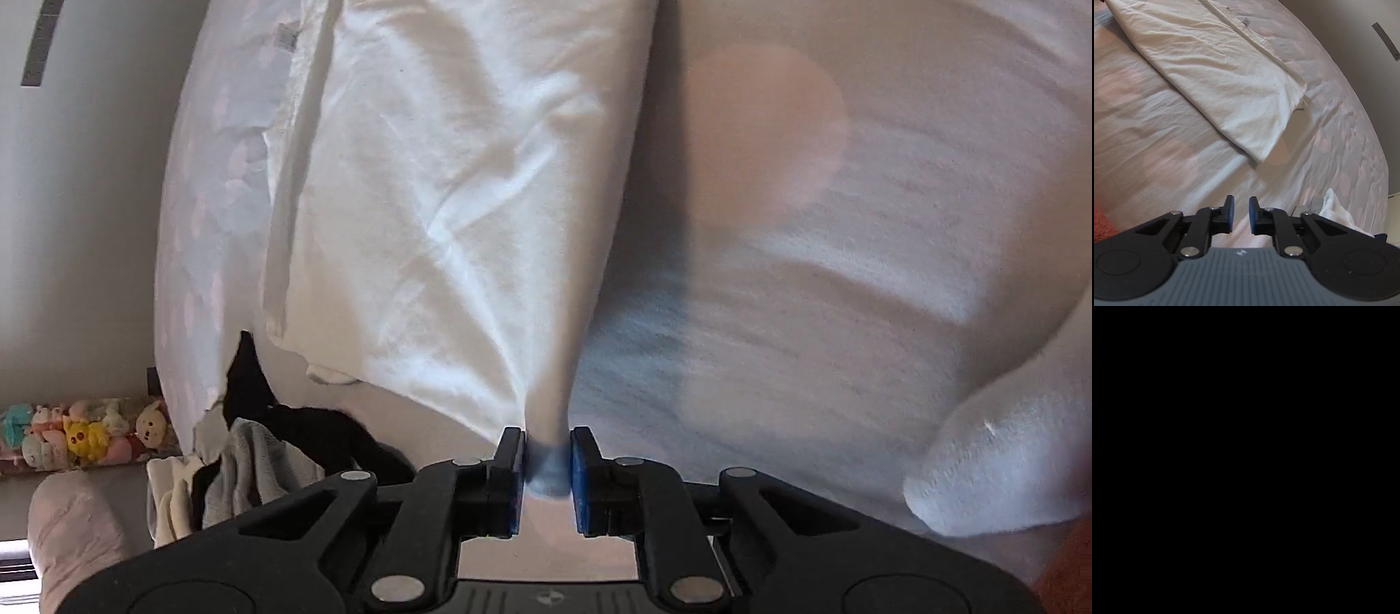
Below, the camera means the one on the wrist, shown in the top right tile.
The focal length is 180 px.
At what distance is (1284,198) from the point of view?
1.006 feet

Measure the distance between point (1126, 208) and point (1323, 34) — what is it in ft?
6.724

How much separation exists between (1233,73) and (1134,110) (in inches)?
8.31

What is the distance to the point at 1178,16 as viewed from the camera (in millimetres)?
305

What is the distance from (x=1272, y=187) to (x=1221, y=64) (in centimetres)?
25.8

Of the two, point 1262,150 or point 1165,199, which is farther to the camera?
point 1262,150

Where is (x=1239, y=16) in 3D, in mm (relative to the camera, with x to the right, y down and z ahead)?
(-23, -437, 447)

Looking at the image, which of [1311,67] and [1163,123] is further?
[1311,67]

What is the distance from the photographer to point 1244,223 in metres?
0.246

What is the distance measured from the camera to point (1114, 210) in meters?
0.155

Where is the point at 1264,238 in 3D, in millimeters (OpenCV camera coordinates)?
(28, 133, 255)

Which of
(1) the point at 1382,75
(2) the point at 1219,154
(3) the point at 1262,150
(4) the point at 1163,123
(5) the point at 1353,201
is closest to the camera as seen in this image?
(4) the point at 1163,123

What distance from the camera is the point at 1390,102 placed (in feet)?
4.419

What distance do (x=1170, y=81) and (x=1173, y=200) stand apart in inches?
7.24

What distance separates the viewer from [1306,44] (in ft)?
2.412

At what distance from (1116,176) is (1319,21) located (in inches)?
81.26

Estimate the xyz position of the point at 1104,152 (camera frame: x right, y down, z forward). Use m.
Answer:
(-0.174, -0.002, 0.166)

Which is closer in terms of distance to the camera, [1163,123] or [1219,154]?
[1163,123]

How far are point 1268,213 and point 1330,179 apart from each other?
1.239ft

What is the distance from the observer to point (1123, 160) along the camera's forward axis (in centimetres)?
18.0

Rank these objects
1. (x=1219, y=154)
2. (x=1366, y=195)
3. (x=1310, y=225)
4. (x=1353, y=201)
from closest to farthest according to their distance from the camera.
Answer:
(x=1310, y=225)
(x=1219, y=154)
(x=1353, y=201)
(x=1366, y=195)

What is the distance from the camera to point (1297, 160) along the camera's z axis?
361 millimetres

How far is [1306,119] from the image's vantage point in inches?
17.18
